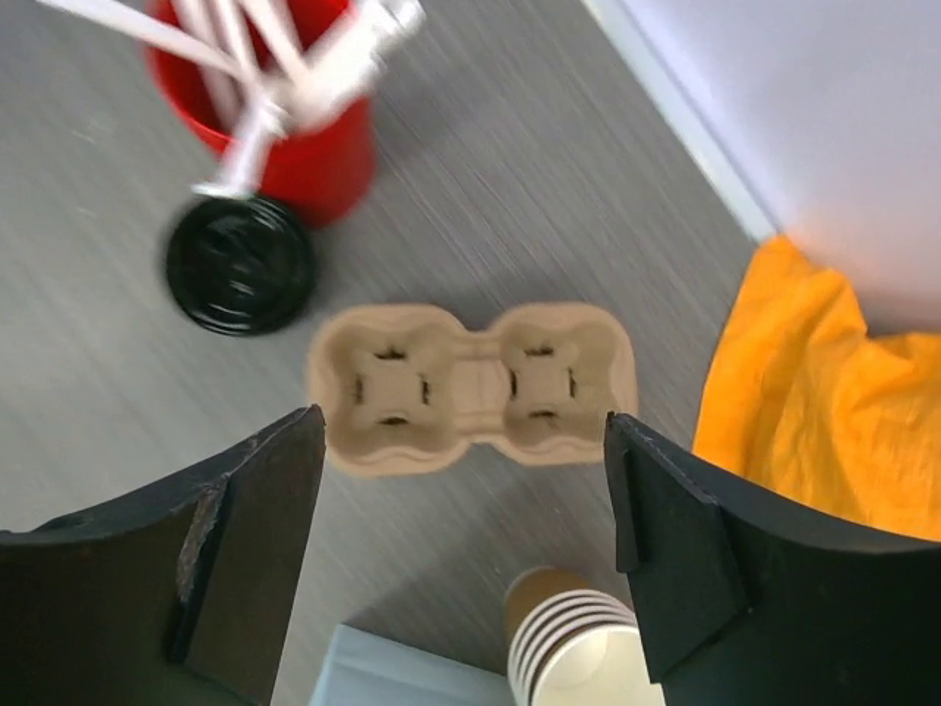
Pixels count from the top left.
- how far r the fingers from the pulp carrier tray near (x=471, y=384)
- About 218 millimetres
